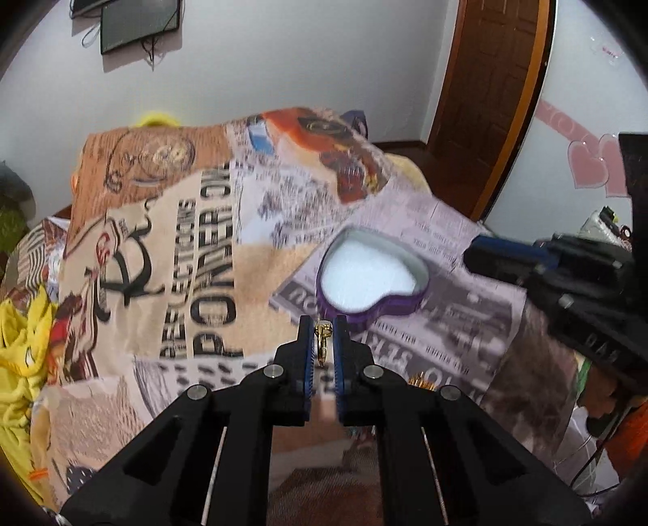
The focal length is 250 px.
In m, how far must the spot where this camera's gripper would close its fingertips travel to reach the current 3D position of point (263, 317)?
0.09

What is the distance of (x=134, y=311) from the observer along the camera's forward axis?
6.73 inches

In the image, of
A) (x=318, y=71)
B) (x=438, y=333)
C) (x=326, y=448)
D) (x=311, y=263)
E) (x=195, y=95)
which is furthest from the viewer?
(x=318, y=71)

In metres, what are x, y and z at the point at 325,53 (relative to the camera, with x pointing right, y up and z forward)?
(0.009, 1.196, 1.064)

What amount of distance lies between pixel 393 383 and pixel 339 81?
1651mm

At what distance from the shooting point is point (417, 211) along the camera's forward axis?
1.044 ft

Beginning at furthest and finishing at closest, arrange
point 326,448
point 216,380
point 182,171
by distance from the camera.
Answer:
1. point 182,171
2. point 216,380
3. point 326,448

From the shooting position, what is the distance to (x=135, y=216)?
1.047 feet

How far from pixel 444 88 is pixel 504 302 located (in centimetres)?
207.5

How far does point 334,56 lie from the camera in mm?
1103

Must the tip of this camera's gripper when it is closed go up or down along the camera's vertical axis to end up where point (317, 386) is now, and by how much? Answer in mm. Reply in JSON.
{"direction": "down", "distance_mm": 57}

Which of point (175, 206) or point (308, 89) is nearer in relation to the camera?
point (175, 206)

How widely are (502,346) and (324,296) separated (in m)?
0.17

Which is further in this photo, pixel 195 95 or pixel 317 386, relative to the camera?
pixel 195 95

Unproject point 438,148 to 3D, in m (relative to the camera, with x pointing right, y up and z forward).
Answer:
(0.989, 0.969, 1.835)

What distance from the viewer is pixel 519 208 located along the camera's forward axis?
91.1 centimetres

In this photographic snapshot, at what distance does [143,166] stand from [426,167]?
75.19 inches

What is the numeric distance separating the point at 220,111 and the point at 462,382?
1428 millimetres

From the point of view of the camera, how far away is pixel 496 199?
102.0cm

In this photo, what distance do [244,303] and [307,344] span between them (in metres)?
0.13

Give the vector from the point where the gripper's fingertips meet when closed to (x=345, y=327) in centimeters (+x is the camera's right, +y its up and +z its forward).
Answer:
(1.0, 0.4, -2.0)

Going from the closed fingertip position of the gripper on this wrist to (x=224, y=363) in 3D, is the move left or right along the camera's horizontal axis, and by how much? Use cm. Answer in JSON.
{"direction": "left", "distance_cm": 7.5}

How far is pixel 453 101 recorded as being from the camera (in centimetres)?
147.7

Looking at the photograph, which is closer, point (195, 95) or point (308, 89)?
point (195, 95)

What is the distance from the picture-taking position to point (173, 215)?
10.09 inches

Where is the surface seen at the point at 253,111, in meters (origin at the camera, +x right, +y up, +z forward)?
(-0.394, 0.828, 1.162)

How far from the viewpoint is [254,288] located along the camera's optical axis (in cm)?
22.1
